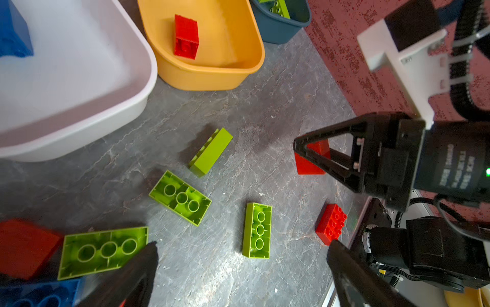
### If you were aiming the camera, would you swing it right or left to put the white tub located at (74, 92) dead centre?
left

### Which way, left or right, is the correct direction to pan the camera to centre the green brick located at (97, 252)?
left

